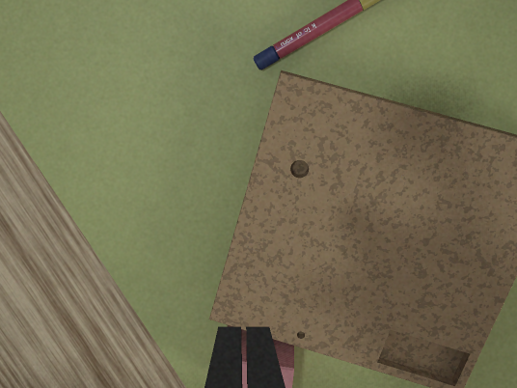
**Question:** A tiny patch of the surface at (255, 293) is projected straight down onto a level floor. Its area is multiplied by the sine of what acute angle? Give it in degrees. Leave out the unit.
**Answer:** 90

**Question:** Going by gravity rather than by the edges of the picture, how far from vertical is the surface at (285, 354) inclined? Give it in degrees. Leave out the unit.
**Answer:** 0

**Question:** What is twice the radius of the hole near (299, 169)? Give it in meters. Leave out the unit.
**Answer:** 0.010

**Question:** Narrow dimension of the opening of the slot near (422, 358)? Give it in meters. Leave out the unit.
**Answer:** 0.023

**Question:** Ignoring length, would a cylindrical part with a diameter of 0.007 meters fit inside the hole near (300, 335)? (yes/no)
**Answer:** No

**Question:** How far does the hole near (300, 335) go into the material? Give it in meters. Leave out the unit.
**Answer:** 0.005

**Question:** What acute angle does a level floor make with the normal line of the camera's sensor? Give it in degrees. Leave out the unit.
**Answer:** 74

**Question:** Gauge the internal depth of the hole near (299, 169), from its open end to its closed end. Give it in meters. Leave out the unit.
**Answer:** 0.009

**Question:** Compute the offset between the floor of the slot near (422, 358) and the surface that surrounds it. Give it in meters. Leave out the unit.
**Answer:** 0.007

